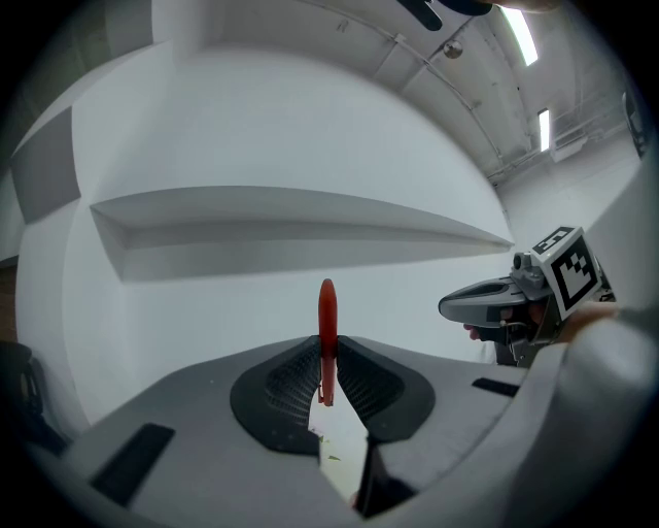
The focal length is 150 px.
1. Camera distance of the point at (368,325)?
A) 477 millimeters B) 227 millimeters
A) 477 millimeters
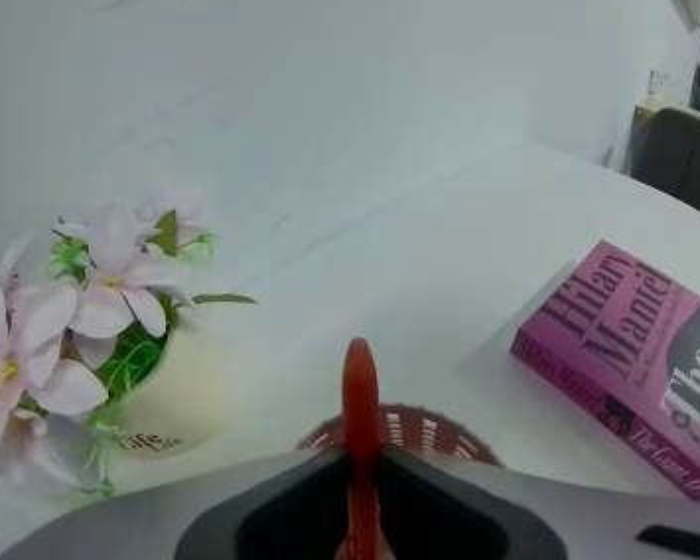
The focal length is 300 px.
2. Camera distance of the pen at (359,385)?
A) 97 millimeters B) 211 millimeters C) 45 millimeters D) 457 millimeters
A) 97 millimeters
